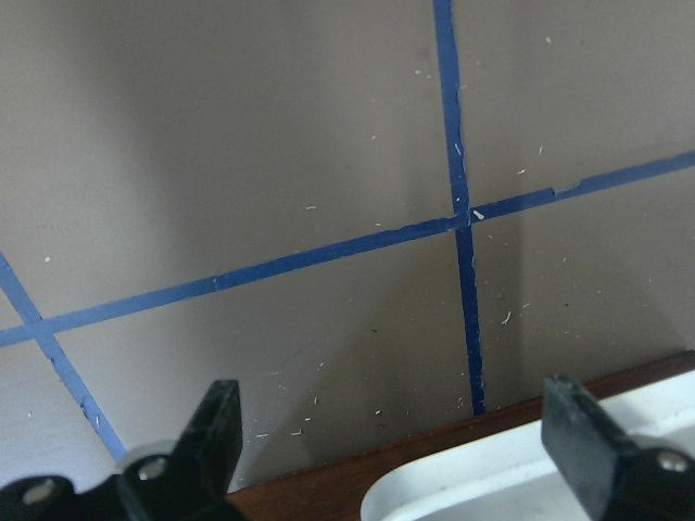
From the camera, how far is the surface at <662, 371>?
37.2cm
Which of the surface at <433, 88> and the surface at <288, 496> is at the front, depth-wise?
The surface at <433, 88>
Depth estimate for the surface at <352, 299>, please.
30.1cm
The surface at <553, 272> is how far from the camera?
31.7cm
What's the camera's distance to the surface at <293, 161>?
25.5cm
